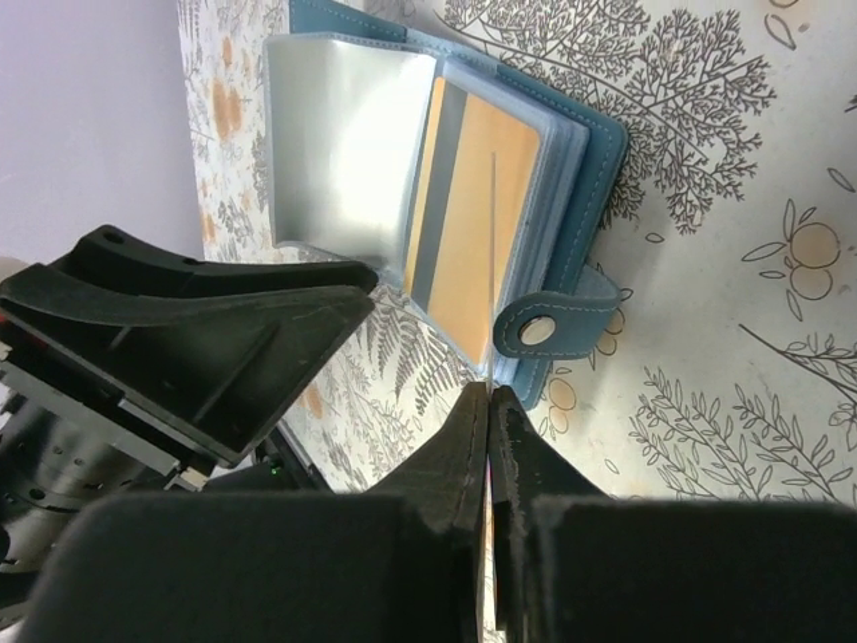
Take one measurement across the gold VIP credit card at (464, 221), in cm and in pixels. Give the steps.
Actual size ~ 8.2 cm
Opposite edges: (443, 331), (488, 104)
Apparent size = sqrt((488 - 443)**2 + (331 - 104)**2) = 231 px
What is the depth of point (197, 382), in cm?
21.8
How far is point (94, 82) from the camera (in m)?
0.523
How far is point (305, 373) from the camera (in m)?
0.223
